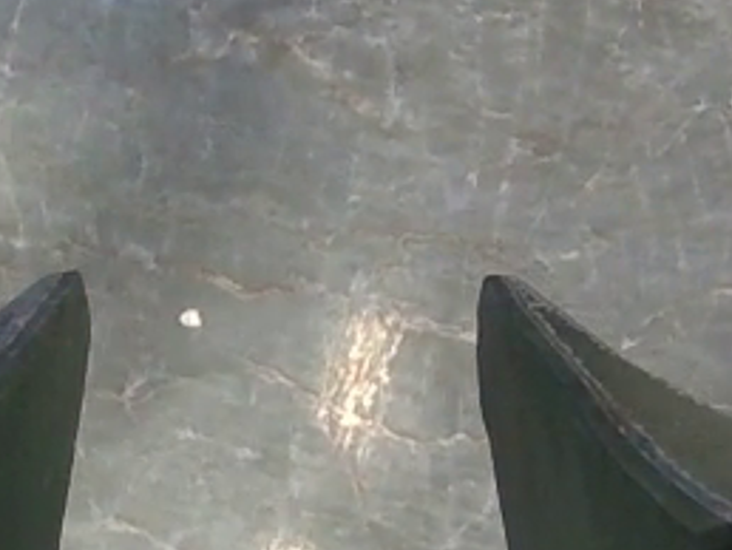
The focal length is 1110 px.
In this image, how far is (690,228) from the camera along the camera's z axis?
412 millimetres

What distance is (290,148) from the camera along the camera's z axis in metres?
0.395

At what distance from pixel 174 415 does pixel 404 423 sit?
0.081 metres

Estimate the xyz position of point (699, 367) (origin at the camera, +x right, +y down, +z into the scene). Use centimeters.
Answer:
(12.0, 3.2, 41.5)

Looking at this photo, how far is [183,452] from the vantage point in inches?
15.63

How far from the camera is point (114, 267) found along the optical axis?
39.1 cm

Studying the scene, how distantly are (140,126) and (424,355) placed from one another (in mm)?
130

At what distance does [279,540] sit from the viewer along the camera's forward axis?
40.2cm

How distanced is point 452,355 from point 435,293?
0.075 feet

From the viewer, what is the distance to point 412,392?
1.327 feet

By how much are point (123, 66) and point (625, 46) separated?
0.183 metres

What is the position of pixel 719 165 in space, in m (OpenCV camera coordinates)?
(0.129, -0.041, 0.412)

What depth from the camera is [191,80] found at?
0.390m

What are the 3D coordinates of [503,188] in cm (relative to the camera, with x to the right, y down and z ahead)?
(4.9, -3.2, 40.4)

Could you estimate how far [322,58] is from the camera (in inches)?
15.52

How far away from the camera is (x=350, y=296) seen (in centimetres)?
40.0

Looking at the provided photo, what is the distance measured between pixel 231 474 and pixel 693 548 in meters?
0.337
